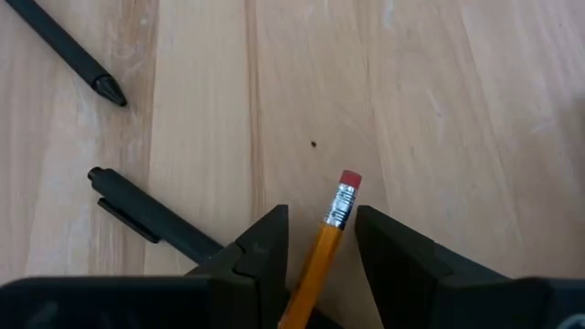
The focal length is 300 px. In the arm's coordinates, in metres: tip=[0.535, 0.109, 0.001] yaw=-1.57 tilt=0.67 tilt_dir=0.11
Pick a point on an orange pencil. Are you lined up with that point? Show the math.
Orange pencil: pixel (326, 232)
Where the gripper would land if lowered straight down: (322, 215)
Gap right in the picture ~ 0.002 m
Gap up in the picture ~ -0.007 m
Picture right, in the arm's axes = (cos(yaw), sin(yaw)) = (cos(-1.57), sin(-1.57)) = (0.001, -1.000)
Picture up, in the arm's axes = (-sin(yaw), cos(yaw)) = (1.000, 0.001)
Move = gap right * picture right + gap up * picture up = 0.002 * (0.001, -1.000) + (-0.007) * (1.000, 0.001) = (-0.007, -0.002) m
Target = tip + move = (0.535, 0.109) + (-0.007, -0.002) = (0.528, 0.107) m
Distance to move = sqrt((-0.007)**2 + (-0.002)**2) = 0.007 m
Lined up (within 0.02 m)? 0.007 < 0.02, so yes
